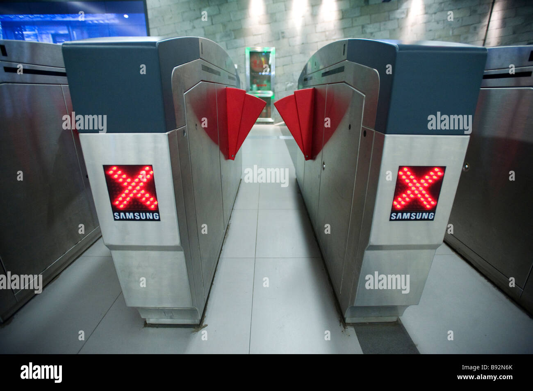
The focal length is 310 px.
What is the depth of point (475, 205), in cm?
144.8
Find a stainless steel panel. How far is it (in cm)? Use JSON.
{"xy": [205, 174], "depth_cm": 123.0}
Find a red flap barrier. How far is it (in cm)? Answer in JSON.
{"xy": [299, 117], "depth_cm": 166.3}
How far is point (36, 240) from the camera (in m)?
1.292
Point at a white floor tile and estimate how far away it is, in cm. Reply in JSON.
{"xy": [186, 339], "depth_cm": 109.8}
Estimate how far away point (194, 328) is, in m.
1.139
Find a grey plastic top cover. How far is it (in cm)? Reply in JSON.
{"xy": [412, 78], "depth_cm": 80.3}
